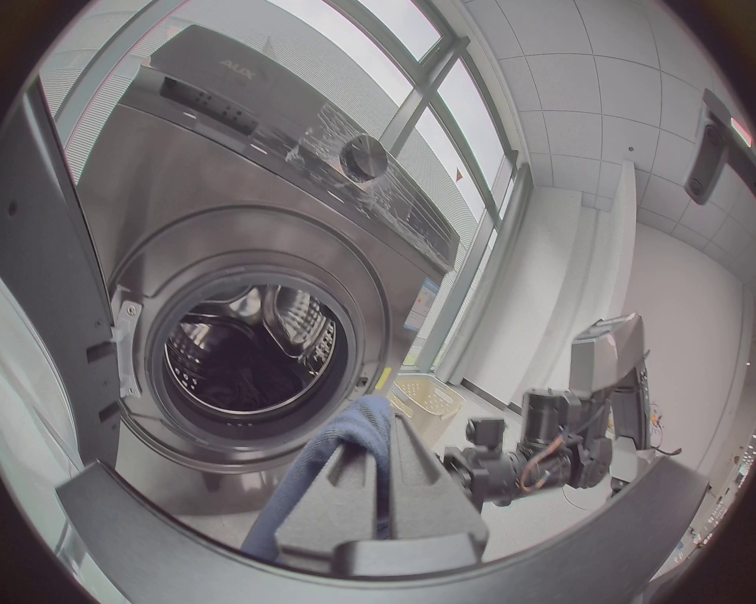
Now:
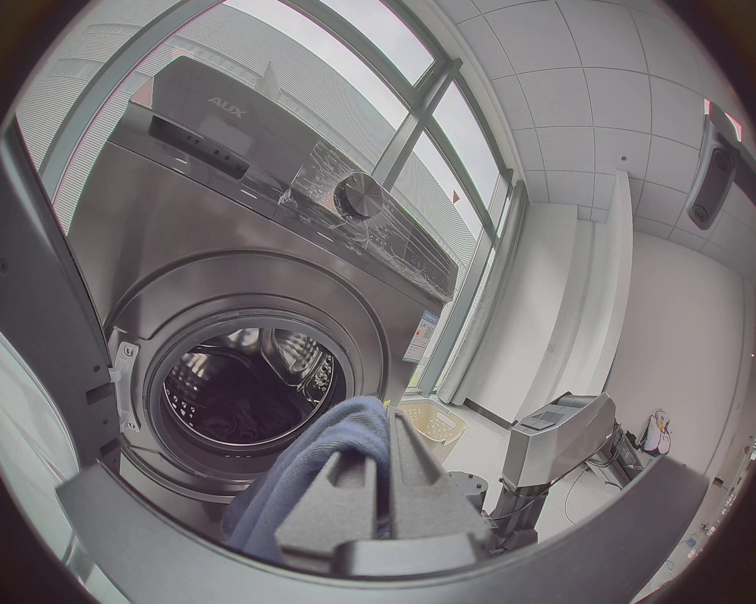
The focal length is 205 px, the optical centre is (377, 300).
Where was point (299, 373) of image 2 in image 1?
[300, 344]
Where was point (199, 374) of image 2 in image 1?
[200, 346]
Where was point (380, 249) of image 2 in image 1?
[384, 211]
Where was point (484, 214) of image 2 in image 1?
[487, 195]
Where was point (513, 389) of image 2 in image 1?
[509, 371]
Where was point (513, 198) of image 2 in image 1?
[517, 180]
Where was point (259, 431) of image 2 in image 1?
[260, 399]
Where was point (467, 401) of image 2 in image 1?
[464, 381]
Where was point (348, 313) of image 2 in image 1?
[352, 274]
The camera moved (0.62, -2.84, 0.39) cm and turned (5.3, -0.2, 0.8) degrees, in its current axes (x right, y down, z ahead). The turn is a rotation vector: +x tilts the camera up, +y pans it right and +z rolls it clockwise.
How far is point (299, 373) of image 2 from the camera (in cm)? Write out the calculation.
In image 1: (300, 344)
Lens distortion: small
With the camera's turn undone = (300, 344) rotated by (-5.3, 0.2, -0.8) degrees = (300, 365)
Shift in y = 365 - 373 = -8 px, too small to triangulate
Depth by eye ≈ 59.9 cm
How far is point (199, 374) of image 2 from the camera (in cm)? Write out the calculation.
In image 1: (200, 346)
Lens distortion: too large to triangulate
Depth by eye ≈ 39.0 cm
